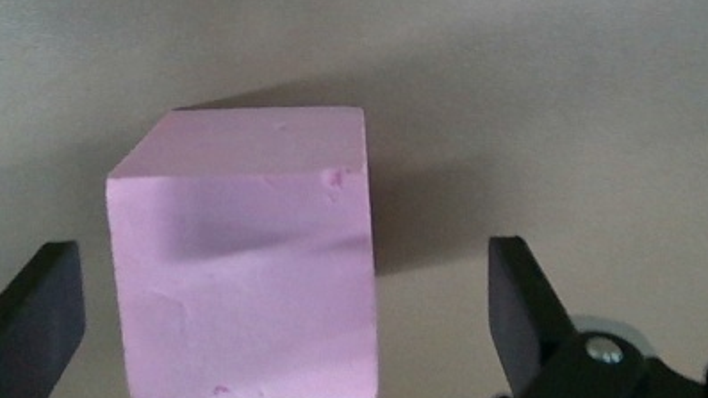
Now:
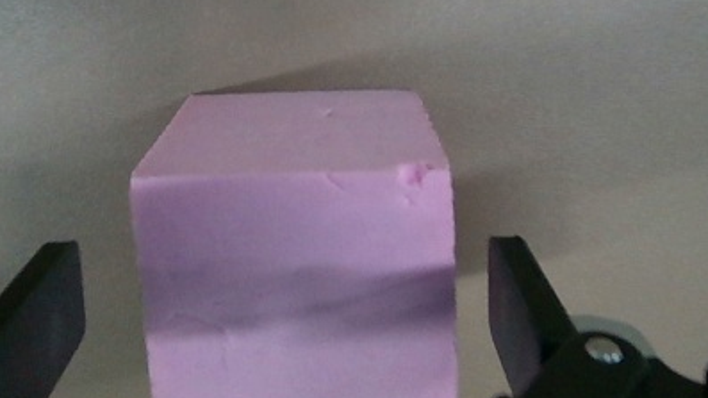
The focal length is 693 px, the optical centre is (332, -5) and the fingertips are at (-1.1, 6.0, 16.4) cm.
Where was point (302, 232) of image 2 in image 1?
[246, 224]
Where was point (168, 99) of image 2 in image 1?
[153, 113]
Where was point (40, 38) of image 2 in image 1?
[42, 61]
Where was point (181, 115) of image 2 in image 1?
[158, 127]
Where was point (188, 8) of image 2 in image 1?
[170, 34]
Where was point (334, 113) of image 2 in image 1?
[286, 126]
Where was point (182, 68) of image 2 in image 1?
[167, 86]
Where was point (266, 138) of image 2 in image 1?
[225, 147]
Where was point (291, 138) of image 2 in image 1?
[244, 147]
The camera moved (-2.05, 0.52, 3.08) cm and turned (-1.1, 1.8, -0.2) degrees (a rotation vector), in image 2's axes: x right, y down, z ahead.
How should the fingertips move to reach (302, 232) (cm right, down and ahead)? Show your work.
Same point in image 1: (246, 224)
Lens distortion: small
Without the rotation = (246, 224) rotated by (1.1, -1.8, 0.2) degrees = (224, 210)
Parallax in x = 224 − 302 = -78 px
Pixels from centre = 224 − 332 = -108 px
Depth = (focal length × move right − pixels from centre × move ahead) ÷ parallax = (693 × (-2.05) − (-108) × 3.08) ÷ (-78) = (-1420.65 − (-332.64)) ÷ (-78) = -1088.01 ÷ (-78) = 13.9 cm
Right of the camera = (x − centre x) × depth ÷ focal length = (302 − 332) × 13.9 ÷ 693 = -0.6 cm
Down from the camera = (y − centre y) × depth ÷ focal length = (232 − (-5)) × 13.9 ÷ 693 = 4.8 cm
Offset = (right, down, depth) − fingertips = (-0.6, 4.8, 13.9) − (-1.1, 6.0, 16.4) = (0.5, -1.2, -2.5) cm
Between the fingers? maybe
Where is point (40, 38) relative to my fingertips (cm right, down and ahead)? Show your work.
Same point in image 1: (42, 61)
Lens distortion: small
Without the rotation = (42, 61) rotated by (1.1, -1.8, 0.2) degrees = (16, 47)
Parallax in x = 16 − 40 = -24 px
Pixels from centre = 16 − 332 = -316 px
Depth = (focal length × move right − pixels from centre × move ahead) ÷ parallax = (693 × (-2.05) − (-316) × 3.08) ÷ (-24) = (-1420.65 − (-973.28)) ÷ (-24) = -447.37 ÷ (-24) = 18.6 cm
Right of the camera = (x − centre x) × depth ÷ focal length = (40 − 332) × 18.6 ÷ 693 = -7.8 cm
Down from the camera = (y − centre y) × depth ÷ focal length = (38 − (-5)) × 18.6 ÷ 693 = 1.2 cm
Offset = (right, down, depth) − fingertips = (-7.8, 1.2, 18.6) − (-1.1, 6.0, 16.4) = (-6.7, -4.8, 2.2) cm
Between the fingers? no
